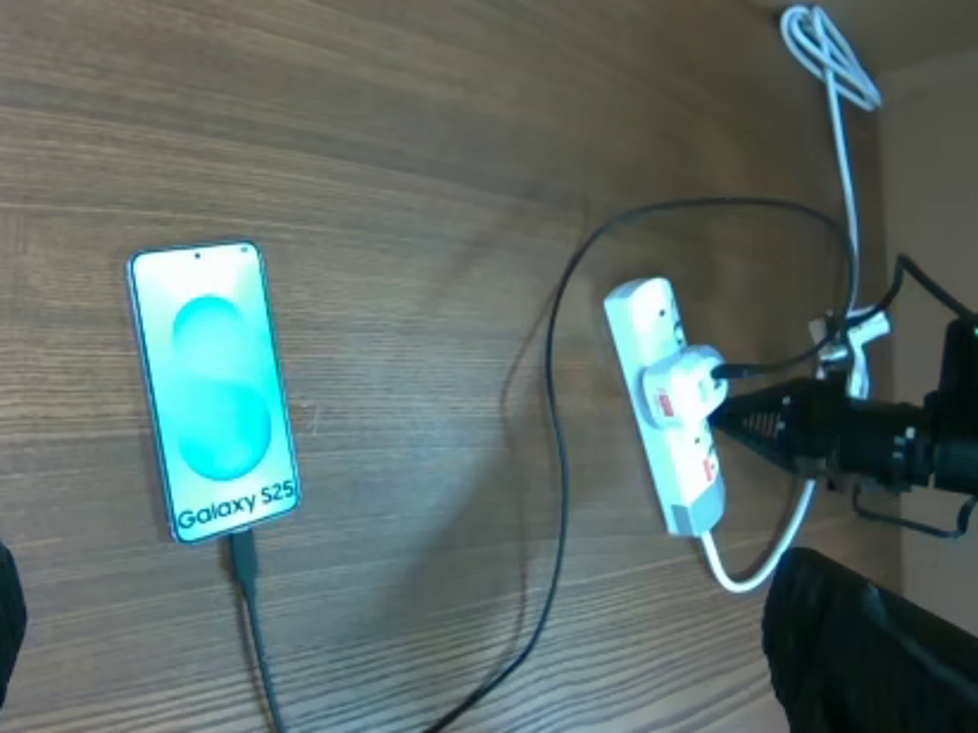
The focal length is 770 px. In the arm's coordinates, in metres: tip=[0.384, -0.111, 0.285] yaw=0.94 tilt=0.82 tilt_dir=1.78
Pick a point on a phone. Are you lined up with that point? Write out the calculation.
Phone: at (205, 334)
Where the gripper would land if lowered straight down: (7, 452)
Gap right in the picture ~ 0.085 m
Gap up in the picture ~ 0.057 m
Picture right, in the arm's axes = (cos(yaw), sin(yaw)) = (cos(0.94), sin(0.94)) = (0.590, 0.808)
Picture up, in the arm's axes = (-sin(yaw), cos(yaw)) = (-0.808, 0.590)
Move = gap right * picture right + gap up * picture up = 0.085 * (0.590, 0.808) + 0.057 * (-0.808, 0.590) = (0.004, 0.102) m
New position = tip + move = (0.384, -0.111) + (0.004, 0.102) = (0.388, -0.009) m
Length of the move = sqrt(0.004**2 + 0.102**2) = 0.102 m
Lined up (within 0.02 m)? 0.102 >= 0.02, so no
